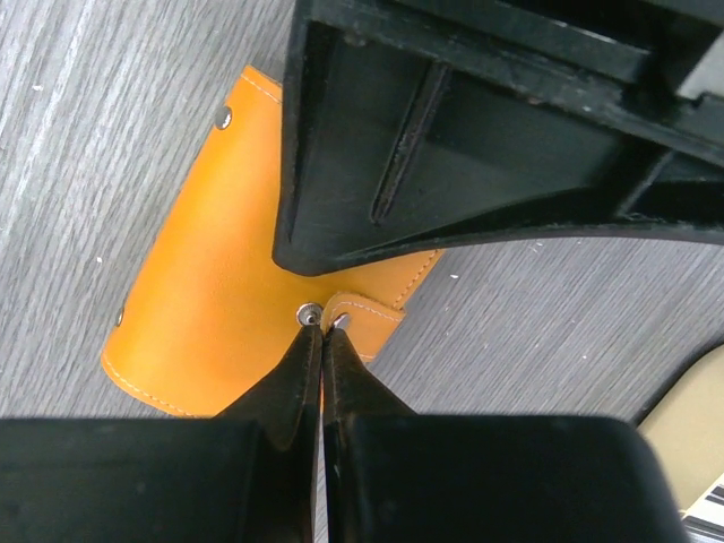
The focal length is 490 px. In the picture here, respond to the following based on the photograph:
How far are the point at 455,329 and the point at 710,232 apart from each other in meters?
0.12

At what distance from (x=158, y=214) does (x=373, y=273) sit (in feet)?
0.23

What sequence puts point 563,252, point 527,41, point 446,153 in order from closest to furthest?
point 527,41, point 446,153, point 563,252

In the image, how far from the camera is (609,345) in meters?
0.22

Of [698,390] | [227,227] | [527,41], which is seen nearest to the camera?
[527,41]

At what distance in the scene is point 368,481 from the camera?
3.1 cm

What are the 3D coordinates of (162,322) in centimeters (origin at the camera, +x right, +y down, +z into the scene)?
(-6.0, 1.5, 14.2)

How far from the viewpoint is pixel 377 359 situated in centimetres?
19.4

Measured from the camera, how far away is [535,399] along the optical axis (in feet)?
0.73

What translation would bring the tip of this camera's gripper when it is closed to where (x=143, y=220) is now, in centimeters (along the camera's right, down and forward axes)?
(-5.7, -3.6, 0.3)

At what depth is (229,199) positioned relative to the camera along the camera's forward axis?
13.4 centimetres

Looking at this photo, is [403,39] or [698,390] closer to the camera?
[403,39]

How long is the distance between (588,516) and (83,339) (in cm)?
17.2

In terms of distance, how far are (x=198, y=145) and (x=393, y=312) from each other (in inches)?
3.13

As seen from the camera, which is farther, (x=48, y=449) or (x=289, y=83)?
(x=289, y=83)

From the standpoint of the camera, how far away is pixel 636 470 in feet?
0.11

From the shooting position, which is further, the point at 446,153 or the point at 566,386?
the point at 566,386

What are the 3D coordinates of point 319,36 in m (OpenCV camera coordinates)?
(-0.007, -0.039, 0.081)

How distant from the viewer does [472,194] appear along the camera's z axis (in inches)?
4.03

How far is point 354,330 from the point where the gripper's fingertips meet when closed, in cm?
1.2

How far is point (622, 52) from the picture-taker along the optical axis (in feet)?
0.21

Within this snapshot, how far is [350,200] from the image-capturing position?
11.2cm

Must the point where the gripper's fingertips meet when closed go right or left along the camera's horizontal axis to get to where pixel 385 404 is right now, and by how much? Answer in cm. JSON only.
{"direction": "right", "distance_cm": 1.7}

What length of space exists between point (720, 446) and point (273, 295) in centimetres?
19.0

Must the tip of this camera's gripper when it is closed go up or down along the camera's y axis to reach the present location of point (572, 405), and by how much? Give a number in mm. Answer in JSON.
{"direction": "down", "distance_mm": 42}

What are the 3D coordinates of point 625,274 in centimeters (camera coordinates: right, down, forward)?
(10.6, 0.1, 20.5)

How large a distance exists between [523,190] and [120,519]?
0.09 m
